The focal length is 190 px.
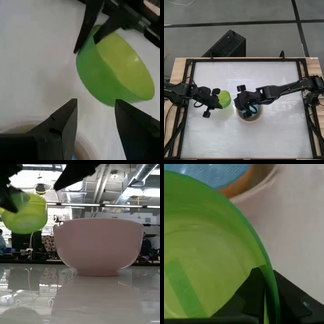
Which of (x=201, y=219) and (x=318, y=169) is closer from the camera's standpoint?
(x=201, y=219)

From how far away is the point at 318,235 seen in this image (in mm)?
273

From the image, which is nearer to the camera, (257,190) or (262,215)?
(257,190)

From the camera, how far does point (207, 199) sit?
0.390 ft

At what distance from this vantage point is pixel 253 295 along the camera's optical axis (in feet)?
0.25

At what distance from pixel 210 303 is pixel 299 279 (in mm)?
134

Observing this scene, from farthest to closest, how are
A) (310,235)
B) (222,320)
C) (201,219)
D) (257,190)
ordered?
(310,235) > (257,190) > (201,219) > (222,320)

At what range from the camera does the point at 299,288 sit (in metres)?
0.08

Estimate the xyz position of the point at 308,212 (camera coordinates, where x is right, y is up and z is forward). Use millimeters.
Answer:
(98, 49, 293)

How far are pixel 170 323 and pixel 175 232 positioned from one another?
0.12 m

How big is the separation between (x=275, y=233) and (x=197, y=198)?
17.0 cm

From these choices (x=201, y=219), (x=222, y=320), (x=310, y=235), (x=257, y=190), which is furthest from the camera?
(x=310, y=235)

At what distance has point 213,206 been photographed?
0.12 m

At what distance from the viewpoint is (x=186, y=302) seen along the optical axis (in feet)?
0.48

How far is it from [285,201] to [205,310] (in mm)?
217

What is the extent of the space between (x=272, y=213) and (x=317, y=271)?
0.10 meters

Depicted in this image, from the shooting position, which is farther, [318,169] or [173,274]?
[318,169]

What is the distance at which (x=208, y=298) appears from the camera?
144 millimetres

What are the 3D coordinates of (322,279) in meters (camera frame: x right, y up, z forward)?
(0.099, -0.044, 0.241)

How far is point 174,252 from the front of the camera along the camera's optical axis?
0.478 ft

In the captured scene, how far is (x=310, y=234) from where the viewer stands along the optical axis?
0.895 feet

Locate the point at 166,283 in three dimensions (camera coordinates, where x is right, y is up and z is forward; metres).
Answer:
(-0.060, -0.030, 0.148)

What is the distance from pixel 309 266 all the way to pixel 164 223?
0.604 feet
